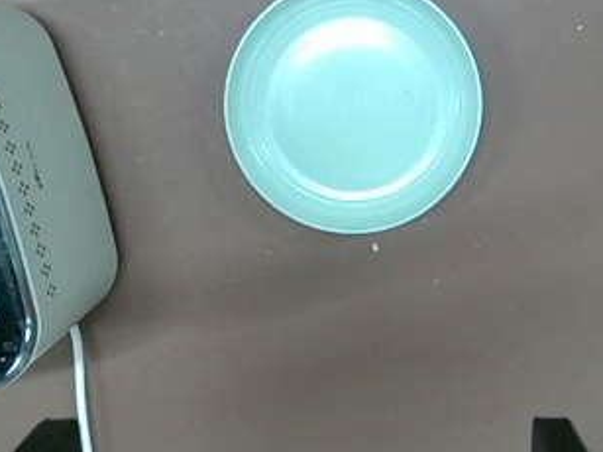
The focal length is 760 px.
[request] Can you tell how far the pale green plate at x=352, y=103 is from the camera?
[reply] Approximately 0.592 meters.
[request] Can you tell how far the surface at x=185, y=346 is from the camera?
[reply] Approximately 0.653 meters.
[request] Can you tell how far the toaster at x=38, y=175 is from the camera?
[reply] Approximately 0.504 meters.
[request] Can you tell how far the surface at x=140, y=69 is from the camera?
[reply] Approximately 0.606 meters.
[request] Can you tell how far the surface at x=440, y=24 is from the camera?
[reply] Approximately 0.561 meters.
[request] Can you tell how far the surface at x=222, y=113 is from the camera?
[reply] Approximately 0.609 meters.
